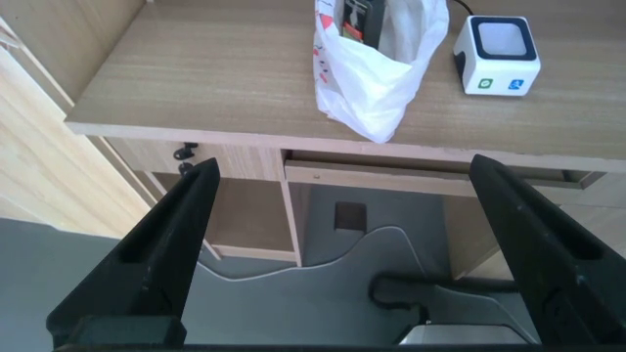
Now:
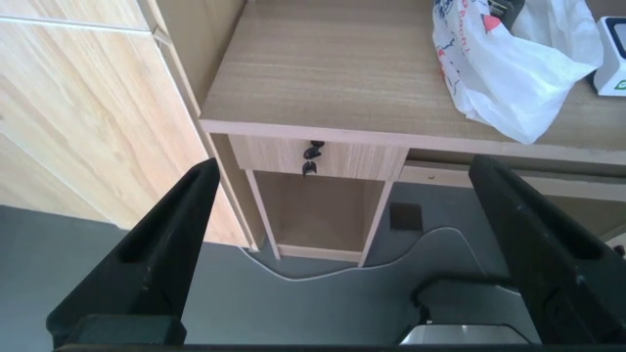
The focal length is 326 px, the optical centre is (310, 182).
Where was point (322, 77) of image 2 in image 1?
[197, 79]
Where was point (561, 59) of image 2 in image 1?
[379, 58]
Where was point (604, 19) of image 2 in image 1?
[470, 18]
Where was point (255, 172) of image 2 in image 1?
[154, 173]
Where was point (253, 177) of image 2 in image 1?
[155, 178]
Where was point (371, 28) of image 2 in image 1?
[261, 29]
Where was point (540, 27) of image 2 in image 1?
[413, 25]
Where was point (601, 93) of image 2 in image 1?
[467, 91]
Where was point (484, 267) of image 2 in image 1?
[423, 266]
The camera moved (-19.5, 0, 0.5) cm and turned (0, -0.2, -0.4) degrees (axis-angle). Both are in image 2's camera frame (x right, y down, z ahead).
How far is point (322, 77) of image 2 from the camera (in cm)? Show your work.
Match in image 1: (197, 79)
Lens distortion: small
With the camera's turn undone = (197, 79) rotated by (0, 0.2, 0.4) degrees = (199, 78)
Parallax in x = 199 - 322 = -123 px
Pixels from centre = 199 - 310 = -111 px
Depth = (focal length * move right - pixels from centre * move ahead) / parallax = (326 * (-19.5) - (-111) * 0.5) / (-123) = (-6357 - (-55.5)) / (-123) = -6301.5 / (-123) = 51.2 cm
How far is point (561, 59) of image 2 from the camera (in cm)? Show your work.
Match in image 1: (379, 58)
Lens distortion: small
With the camera's turn undone = (379, 58) rotated by (0, 0.2, 0.4) degrees = (381, 58)
Parallax in x = 381 - 561 = -180 px
Pixels from centre = 381 - 310 = 71 px
Depth = (focal length * move right - pixels from centre * move ahead) / parallax = (326 * (-19.5) - 71 * 0.5) / (-180) = (-6357 - 35.5) / (-180) = -6392.5 / (-180) = 35.5 cm
